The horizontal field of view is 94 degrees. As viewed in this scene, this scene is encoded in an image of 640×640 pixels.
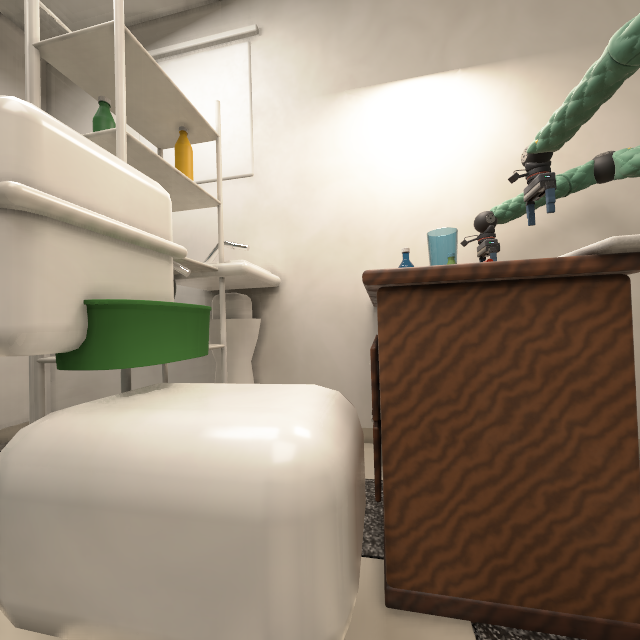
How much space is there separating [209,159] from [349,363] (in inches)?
56.80

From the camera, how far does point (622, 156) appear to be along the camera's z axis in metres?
1.089

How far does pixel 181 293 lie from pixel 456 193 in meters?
1.621

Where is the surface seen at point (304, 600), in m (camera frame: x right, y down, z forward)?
(-0.018, 0.317, 0.333)

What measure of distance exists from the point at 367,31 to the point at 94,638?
235.2 centimetres

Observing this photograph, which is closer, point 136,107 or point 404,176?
point 136,107

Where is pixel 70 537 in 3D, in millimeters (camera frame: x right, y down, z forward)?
(-325, 284, 384)

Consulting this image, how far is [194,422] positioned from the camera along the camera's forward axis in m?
0.425

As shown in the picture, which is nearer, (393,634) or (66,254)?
(66,254)

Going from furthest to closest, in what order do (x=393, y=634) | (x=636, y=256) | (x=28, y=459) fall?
(x=393, y=634), (x=636, y=256), (x=28, y=459)

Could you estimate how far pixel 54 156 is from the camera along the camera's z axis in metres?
0.491

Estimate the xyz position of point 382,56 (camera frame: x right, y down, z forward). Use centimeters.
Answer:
(33.0, -139.0, 155.4)

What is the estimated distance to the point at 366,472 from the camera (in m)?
1.244

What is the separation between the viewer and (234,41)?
5.672 feet

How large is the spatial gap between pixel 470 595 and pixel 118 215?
1082 millimetres

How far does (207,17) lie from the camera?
1766 millimetres

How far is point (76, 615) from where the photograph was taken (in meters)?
0.381

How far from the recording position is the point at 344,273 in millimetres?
1582

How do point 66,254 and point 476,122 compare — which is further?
point 476,122

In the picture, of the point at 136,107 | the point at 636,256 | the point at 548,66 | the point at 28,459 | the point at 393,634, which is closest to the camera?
the point at 28,459

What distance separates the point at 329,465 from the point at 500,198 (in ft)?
5.158

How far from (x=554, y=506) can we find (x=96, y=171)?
111.4 cm

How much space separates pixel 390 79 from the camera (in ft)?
5.067
